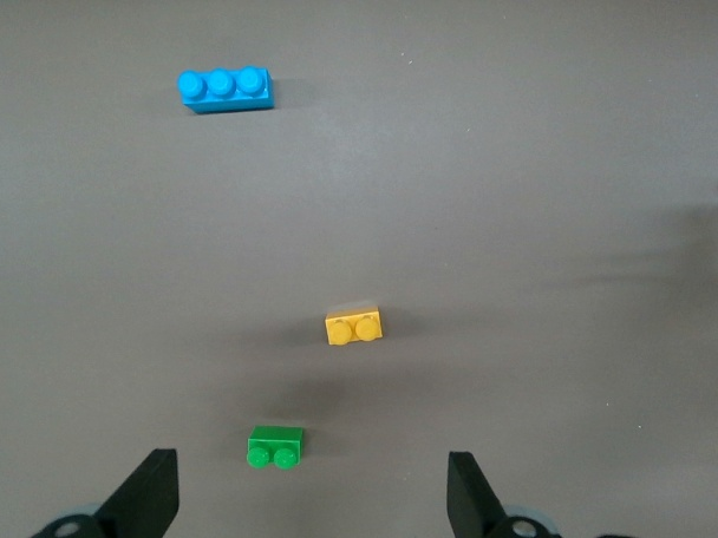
**Question:** From the camera's view, which side of the gripper, left or right, is the same side the green two-stud brick located at (278,445) is on? Format: JSON
**Answer:** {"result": "left"}

**Question:** Trimming the image from the bottom edge upward, which of the yellow block located at (354,325) or the green two-stud brick located at (278,445) stays visible longer? Format: JSON
**Answer:** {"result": "the yellow block"}

**Question:** Gripper yanks the green two-stud brick located at (278,445) sideways, camera view: which way does it go, left or right? Format: JSON
**Answer:** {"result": "right"}

